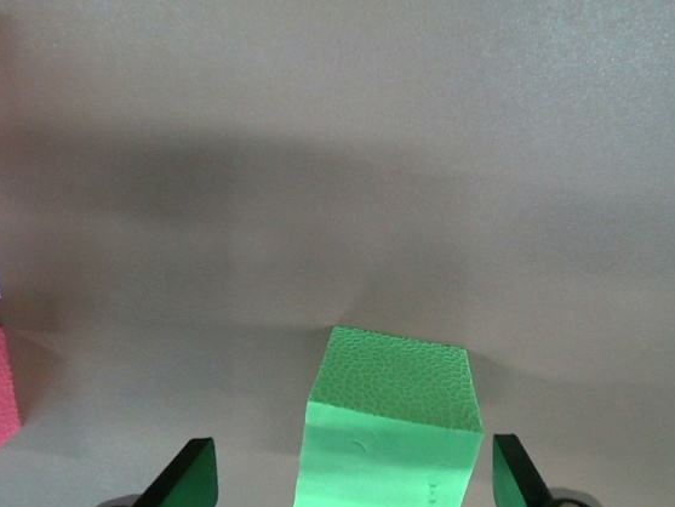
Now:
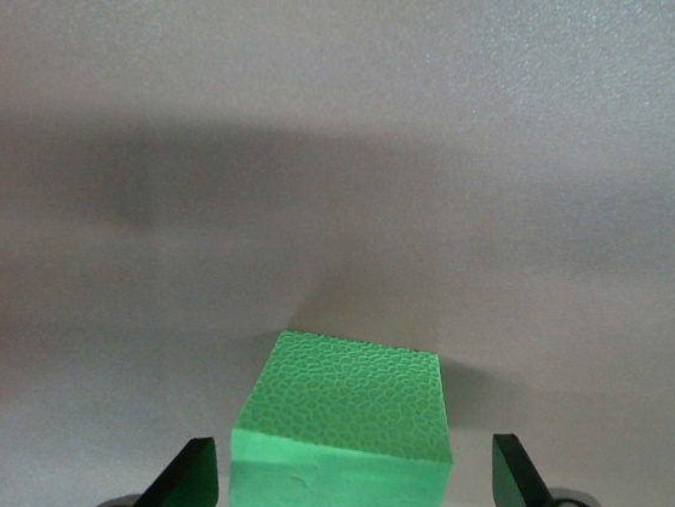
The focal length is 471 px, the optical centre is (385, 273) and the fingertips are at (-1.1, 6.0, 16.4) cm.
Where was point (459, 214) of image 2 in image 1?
[488, 231]
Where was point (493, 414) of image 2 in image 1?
[512, 400]
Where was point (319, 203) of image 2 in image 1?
[370, 218]
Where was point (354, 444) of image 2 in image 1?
[404, 416]
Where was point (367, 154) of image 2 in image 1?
[412, 179]
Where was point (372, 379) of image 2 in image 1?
[413, 367]
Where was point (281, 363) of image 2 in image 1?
[338, 352]
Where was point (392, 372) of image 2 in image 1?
[428, 363]
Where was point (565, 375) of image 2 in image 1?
[574, 369]
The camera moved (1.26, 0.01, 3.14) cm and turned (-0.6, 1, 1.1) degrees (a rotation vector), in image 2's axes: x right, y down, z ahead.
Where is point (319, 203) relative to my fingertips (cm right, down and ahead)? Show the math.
In image 1: (370, 218)
Lens distortion: small
Corrected for the turn = (370, 218) rotated by (0.6, -1, -1.1) degrees = (361, 213)
Parallax in x = 361 - 319 = 42 px
Pixels from centre = 361 - 385 = -24 px
Depth = (focal length * move right - pixels from centre * move ahead) / parallax = (471 * 1.26 - (-24) * 3.14) / 42 = (593.46 - (-75.36)) / 42 = 668.82 / 42 = 15.9 cm
Right of the camera = (x - centre x) * depth / focal length = (319 - 385) * 15.9 / 471 = -2.2 cm
Down from the camera = (y - centre y) * depth / focal length = (203 - 273) * 15.9 / 471 = -2.4 cm
From the fingertips = (right, down, depth) - fingertips = (-2.2, -2.4, 15.9) - (-1.1, 6.0, 16.4) = (-1.1, -8.4, -0.5) cm
Would closing now pinch that exact spot? no
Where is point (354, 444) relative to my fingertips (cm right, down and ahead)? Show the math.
In image 1: (404, 416)
Lens distortion: small
Corrected for the turn = (404, 416) rotated by (0.6, -1, -1.1) degrees = (398, 410)
Parallax in x = 398 - 354 = 44 px
Pixels from centre = 398 - 385 = 13 px
Depth = (focal length * move right - pixels from centre * move ahead) / parallax = (471 * 1.26 - 13 * 3.14) / 44 = (593.46 - 40.82) / 44 = 552.64 / 44 = 12.6 cm
Right of the camera = (x - centre x) * depth / focal length = (354 - 385) * 12.6 / 471 = -0.8 cm
Down from the camera = (y - centre y) * depth / focal length = (444 - 273) * 12.6 / 471 = 4.6 cm
From the fingertips = (right, down, depth) - fingertips = (-0.8, 4.6, 12.6) - (-1.1, 6.0, 16.4) = (0.3, -1.4, -3.8) cm
Would closing now pinch that exact spot? no
